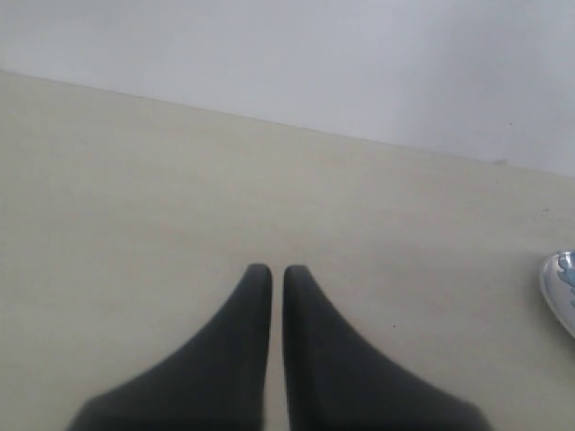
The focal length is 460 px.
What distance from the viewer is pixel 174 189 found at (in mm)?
497

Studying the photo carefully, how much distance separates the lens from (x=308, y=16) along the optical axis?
58.7 cm

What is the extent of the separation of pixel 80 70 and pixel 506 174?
633 millimetres

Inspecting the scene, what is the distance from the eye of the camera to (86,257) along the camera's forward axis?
39.0 cm

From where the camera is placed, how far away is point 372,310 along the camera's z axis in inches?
15.63

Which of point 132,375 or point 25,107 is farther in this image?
point 25,107

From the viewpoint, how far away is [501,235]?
1.760 ft

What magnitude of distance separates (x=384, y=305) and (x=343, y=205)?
0.156m

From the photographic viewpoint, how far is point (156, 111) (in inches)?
25.54

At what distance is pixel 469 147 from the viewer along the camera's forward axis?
0.687 m

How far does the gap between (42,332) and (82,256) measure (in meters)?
0.081

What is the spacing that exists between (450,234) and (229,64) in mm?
368

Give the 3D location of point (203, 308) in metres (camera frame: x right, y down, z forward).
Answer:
(-0.066, 0.073, 0.366)

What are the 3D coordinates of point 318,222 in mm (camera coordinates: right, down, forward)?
(33, 7, 494)

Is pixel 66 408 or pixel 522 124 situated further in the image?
pixel 522 124

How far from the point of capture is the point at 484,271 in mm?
473

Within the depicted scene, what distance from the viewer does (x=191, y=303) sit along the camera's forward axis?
368 mm

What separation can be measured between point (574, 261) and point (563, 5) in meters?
0.315

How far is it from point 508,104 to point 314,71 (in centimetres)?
27.4

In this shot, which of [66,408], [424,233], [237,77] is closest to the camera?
[66,408]

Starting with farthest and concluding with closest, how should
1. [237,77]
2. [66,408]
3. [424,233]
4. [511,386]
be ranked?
[237,77] → [424,233] → [511,386] → [66,408]

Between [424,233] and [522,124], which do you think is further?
[522,124]

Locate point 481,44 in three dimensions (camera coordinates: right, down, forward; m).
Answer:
(0.252, -0.223, 0.596)
